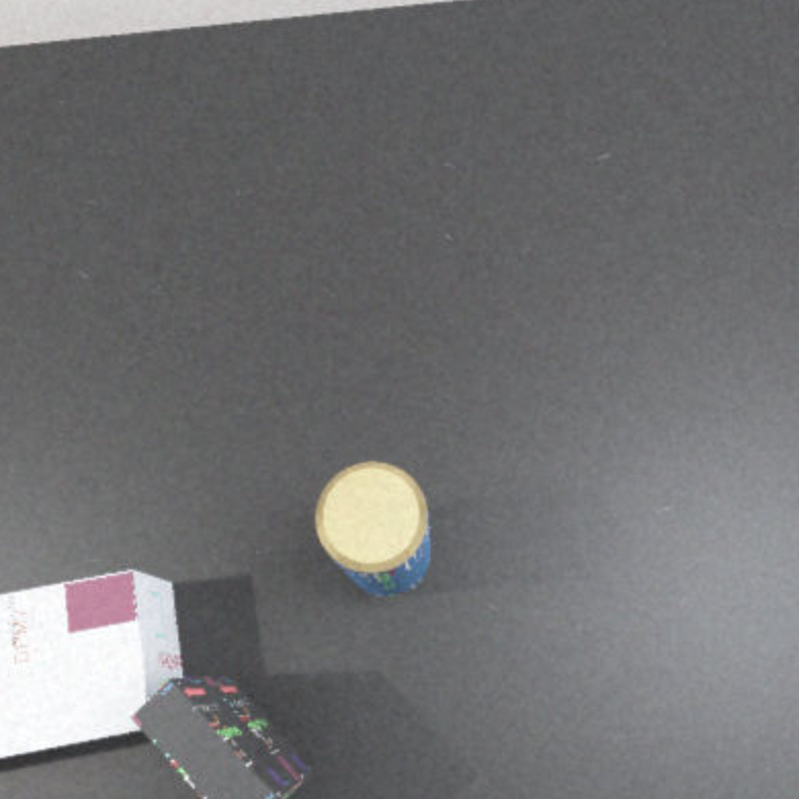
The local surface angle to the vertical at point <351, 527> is 90 degrees.
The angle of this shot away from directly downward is 18 degrees.
